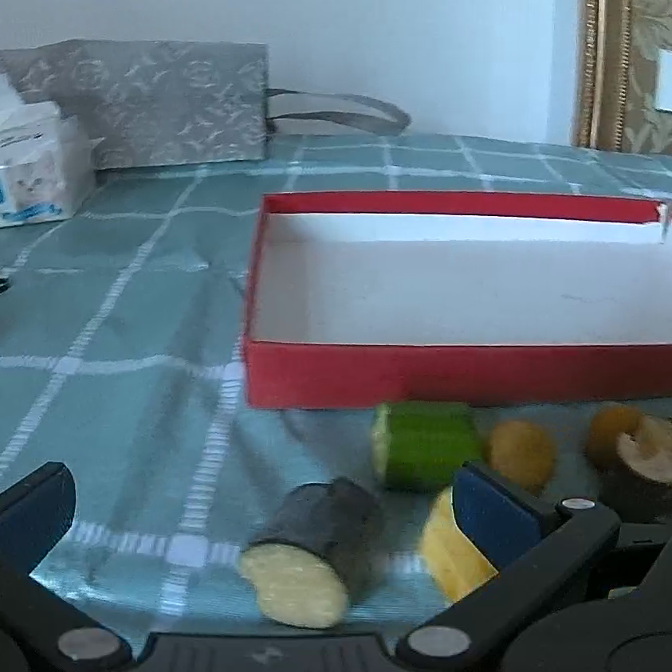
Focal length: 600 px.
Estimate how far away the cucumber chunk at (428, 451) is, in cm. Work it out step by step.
Real size ≈ 3.2 cm
Opposite edges: (428, 402), (428, 493)
Size in pixels = 493 - 402 = 91 px
Depth = focal length × real size / size in pixels = 600 × 3.2 / 91 = 21.1 cm
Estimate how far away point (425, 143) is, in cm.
63.1
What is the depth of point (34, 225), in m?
0.469
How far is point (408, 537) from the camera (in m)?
0.192
